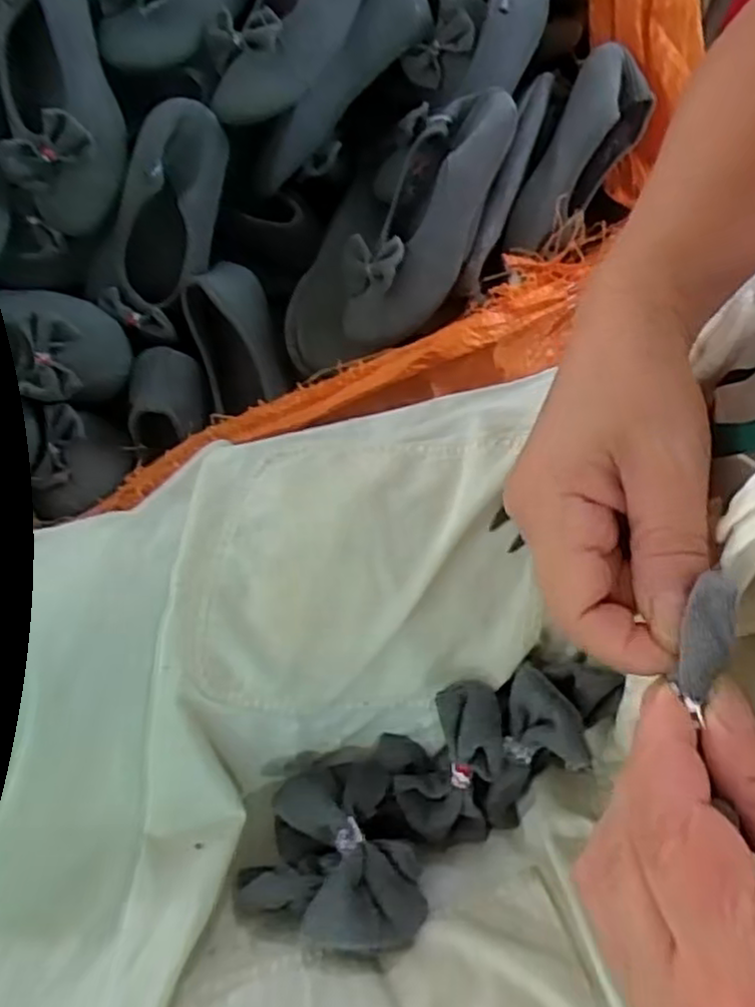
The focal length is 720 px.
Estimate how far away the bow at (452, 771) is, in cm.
31.9
